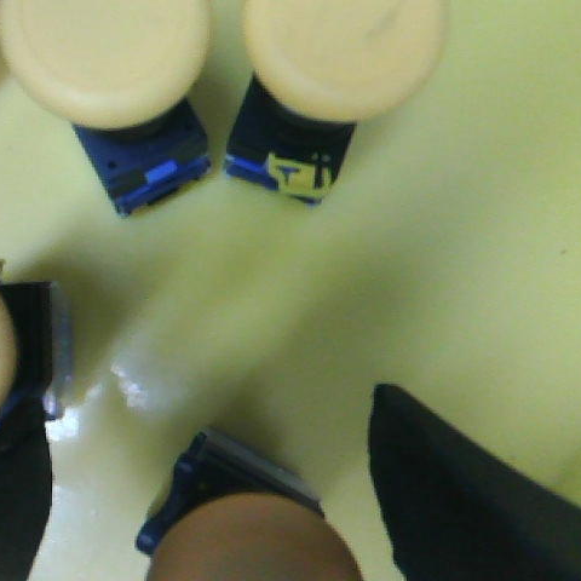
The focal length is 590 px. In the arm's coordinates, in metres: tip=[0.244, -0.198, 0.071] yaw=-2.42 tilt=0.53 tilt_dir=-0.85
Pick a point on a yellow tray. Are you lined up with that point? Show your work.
Yellow tray: pixel (448, 241)
Going straight down, the gripper lands at: (217, 421)
Offset right in the picture ~ 0.072 m
Offset up in the picture ~ 0.053 m
Picture right, in the arm's axes = (cos(yaw), sin(yaw)) = (cos(-2.42), sin(-2.42)) = (-0.751, -0.661)
Picture up, in the arm's axes = (-sin(yaw), cos(yaw)) = (0.661, -0.751)
Move = offset right * picture right + offset up * picture up = 0.072 * (-0.751, -0.661) + 0.053 * (0.661, -0.751) = (-0.019, -0.087) m
Goal = tip + move = (0.244, -0.198) + (-0.019, -0.087) = (0.225, -0.285) m
Distance to move = sqrt((-0.019)**2 + (-0.087)**2) = 0.089 m
Lined up (within 0.02 m)? 0.089 >= 0.02, so no
